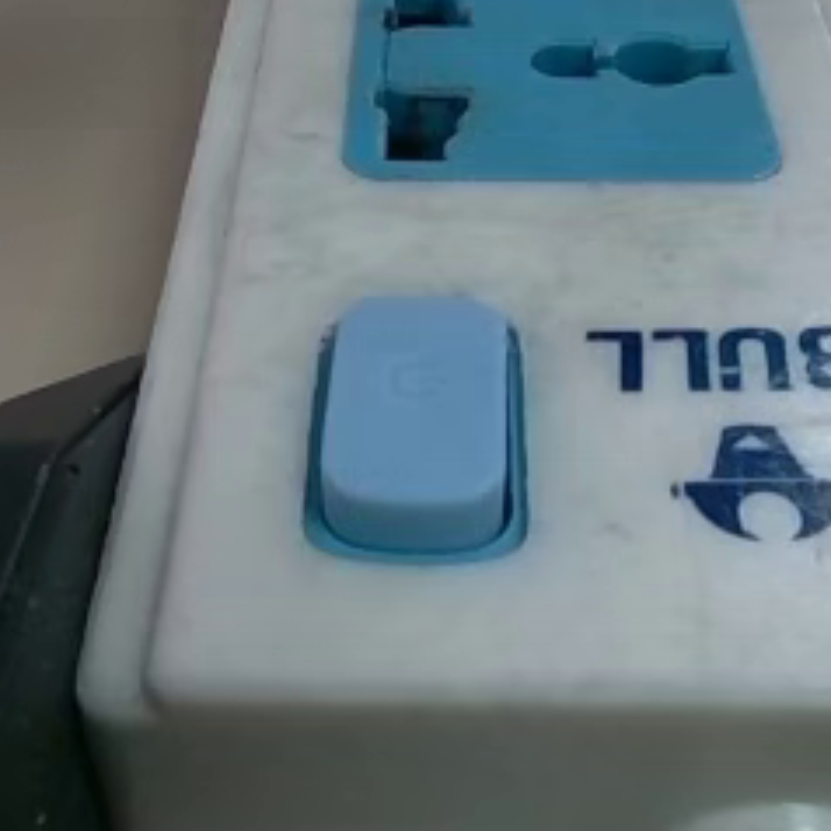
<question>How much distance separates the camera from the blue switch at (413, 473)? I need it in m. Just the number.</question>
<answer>0.078</answer>
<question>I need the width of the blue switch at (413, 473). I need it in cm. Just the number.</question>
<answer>1.2</answer>
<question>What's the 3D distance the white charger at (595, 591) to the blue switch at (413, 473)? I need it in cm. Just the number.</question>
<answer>1.2</answer>
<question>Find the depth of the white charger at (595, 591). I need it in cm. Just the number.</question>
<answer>7.5</answer>
